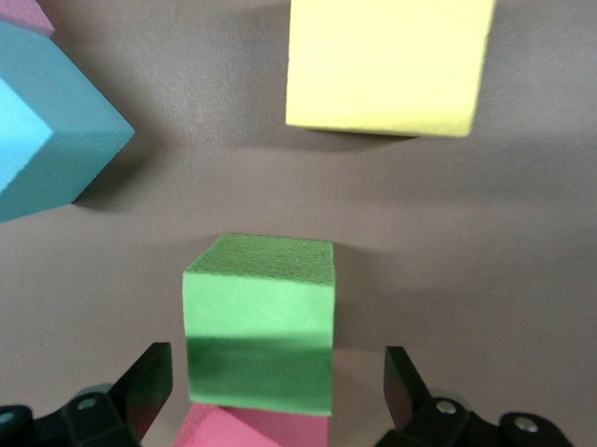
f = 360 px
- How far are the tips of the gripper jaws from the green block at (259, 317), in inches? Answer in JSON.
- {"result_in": 1.5}
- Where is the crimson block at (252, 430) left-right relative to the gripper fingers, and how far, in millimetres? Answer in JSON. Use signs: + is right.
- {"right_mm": -11}
